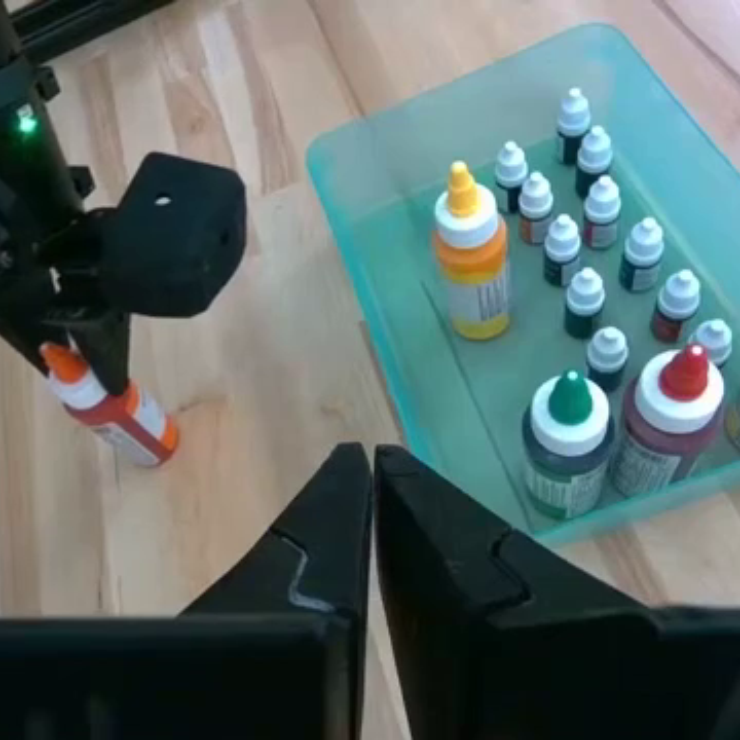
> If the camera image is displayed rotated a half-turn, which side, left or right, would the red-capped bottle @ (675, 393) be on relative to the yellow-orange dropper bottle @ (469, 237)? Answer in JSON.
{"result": "left"}
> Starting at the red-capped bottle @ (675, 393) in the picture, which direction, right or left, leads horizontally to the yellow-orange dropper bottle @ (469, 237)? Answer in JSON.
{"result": "left"}
